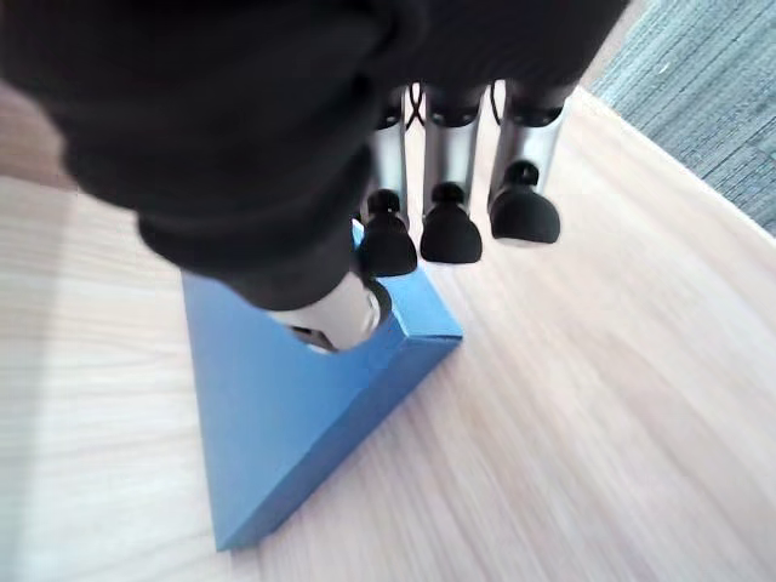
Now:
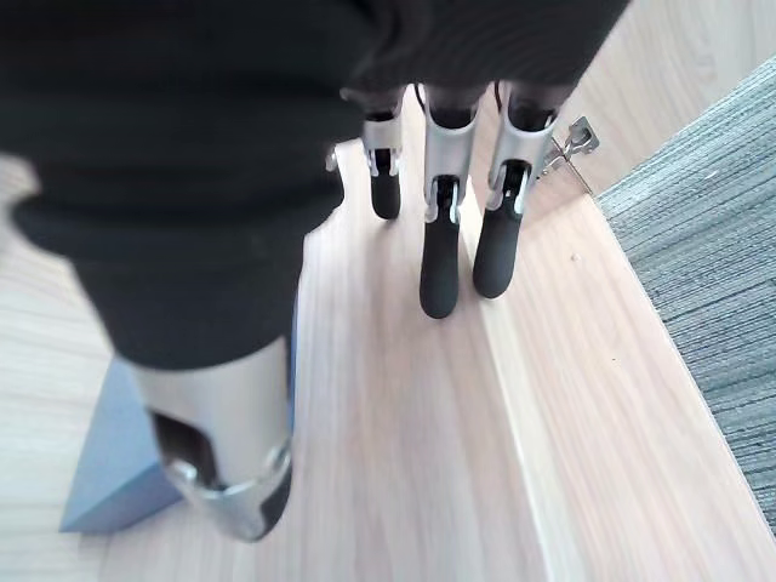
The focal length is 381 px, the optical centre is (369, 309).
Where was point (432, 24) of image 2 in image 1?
on the gripper
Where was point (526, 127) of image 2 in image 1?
on the gripper
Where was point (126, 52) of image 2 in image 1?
on the gripper
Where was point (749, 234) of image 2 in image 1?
[715, 109]
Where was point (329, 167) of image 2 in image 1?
on the gripper
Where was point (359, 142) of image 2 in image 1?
hidden
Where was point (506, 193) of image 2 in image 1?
moved
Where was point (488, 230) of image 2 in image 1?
moved
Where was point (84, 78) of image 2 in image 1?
on the gripper
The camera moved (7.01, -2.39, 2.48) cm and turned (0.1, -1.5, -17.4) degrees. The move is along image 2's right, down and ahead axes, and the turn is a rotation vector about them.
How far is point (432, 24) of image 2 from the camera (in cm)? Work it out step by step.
Match in image 1: it moves with the camera, so can't triangulate
Estimated depth ≈ 5.9 cm
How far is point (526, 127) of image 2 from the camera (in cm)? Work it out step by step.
Match in image 1: it moves with the camera, so can't triangulate
Estimated depth ≈ 12.2 cm
